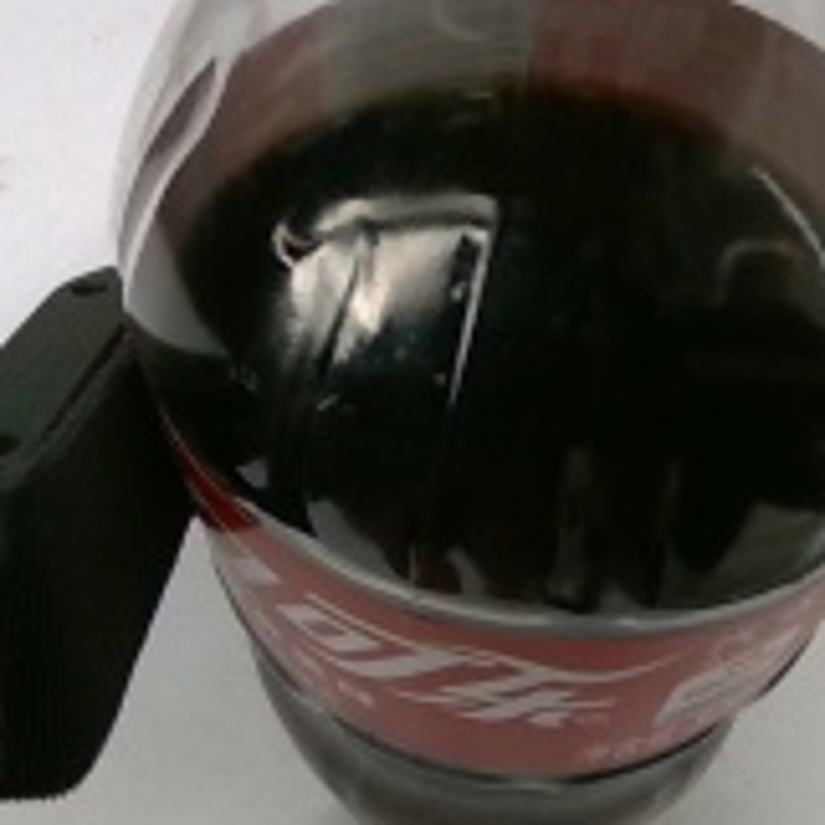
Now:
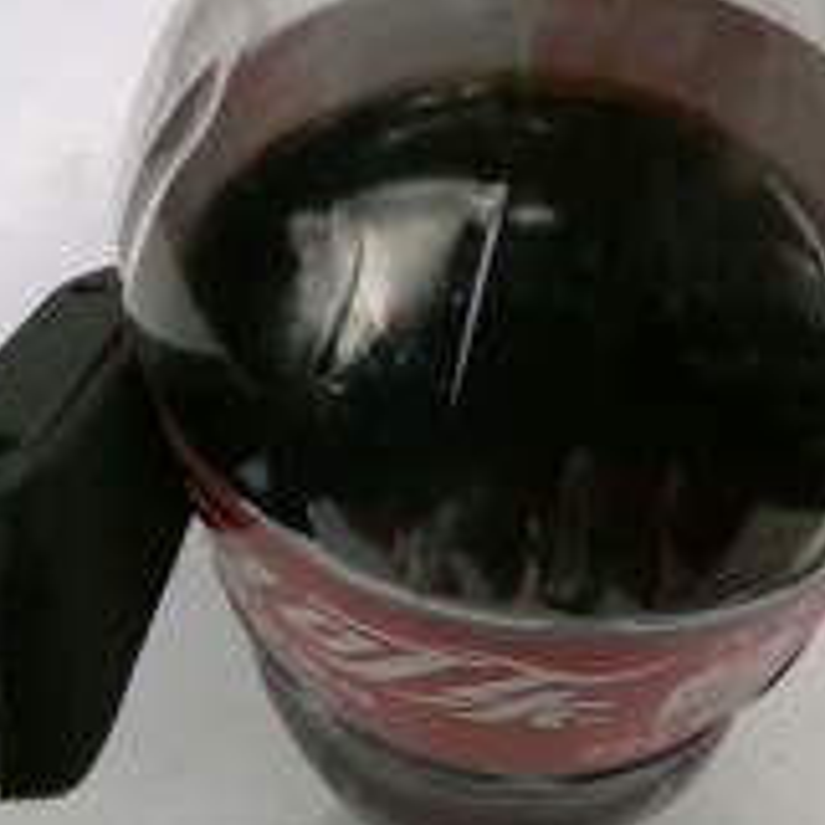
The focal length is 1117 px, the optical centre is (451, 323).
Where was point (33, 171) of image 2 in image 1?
out of view
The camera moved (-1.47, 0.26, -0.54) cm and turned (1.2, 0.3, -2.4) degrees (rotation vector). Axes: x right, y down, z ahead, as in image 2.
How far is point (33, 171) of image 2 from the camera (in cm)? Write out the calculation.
In image 1: out of view, so can't triangulate
Depth ≈ 25.3 cm
